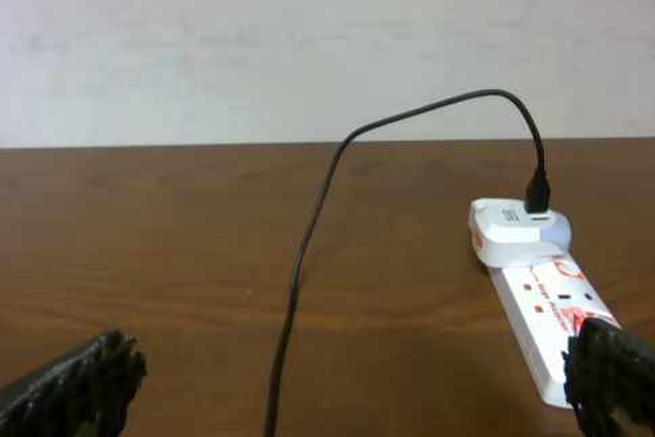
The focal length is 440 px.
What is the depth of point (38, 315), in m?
0.34
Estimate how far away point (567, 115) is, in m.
0.59
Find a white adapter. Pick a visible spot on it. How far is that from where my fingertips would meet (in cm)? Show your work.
Where the fingertips would meet: at (341, 367), depth ≈ 9.5 cm
White adapter: at (523, 240), depth ≈ 32.6 cm
Forward = object depth - fingertip depth = 32.6 - 9.5 = 23.1 cm
Right of the fingertips ≈ 13.5 cm
Down from the fingertips ≈ -1.0 cm
Distance = sqrt(forward^2 + right^2 + down^2) = sqrt(23.1^2 + 13.5^2 + (-1.0)^2) = 26.8 cm
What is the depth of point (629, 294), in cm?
34.1
